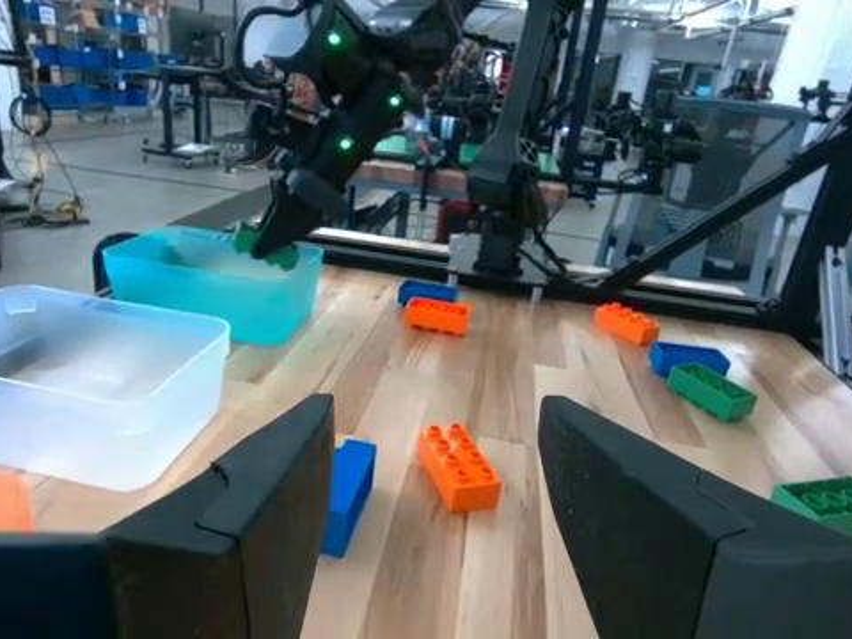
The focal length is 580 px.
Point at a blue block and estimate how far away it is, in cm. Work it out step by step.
Pixel: (352, 469)
Opposite edges: (341, 555), (357, 441)
Apparent size = √((357 - 341)² + (555 - 441)²) = 115 px
True size ≈ 6.8 cm
Distance = focal length × true size / apparent size = 580 × 6.8 / 115 = 34.3 cm
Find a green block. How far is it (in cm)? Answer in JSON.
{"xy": [838, 503], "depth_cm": 36.0}
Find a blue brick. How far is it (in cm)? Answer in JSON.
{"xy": [416, 290], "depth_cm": 66.3}
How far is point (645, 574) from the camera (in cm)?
7.3
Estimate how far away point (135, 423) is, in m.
0.317
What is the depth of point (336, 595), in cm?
29.2
